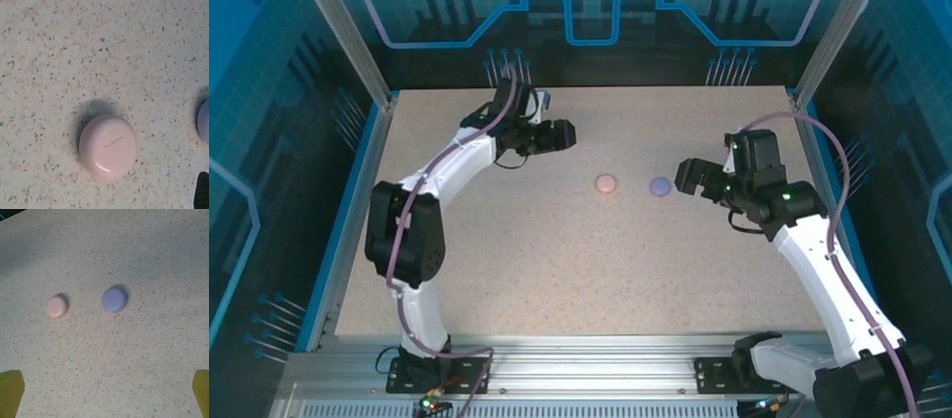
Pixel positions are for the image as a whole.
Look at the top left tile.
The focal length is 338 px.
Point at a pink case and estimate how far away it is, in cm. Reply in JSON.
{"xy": [107, 145], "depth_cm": 24.9}
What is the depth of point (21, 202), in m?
0.235
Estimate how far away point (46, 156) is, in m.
0.248
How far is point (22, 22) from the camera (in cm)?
25.2
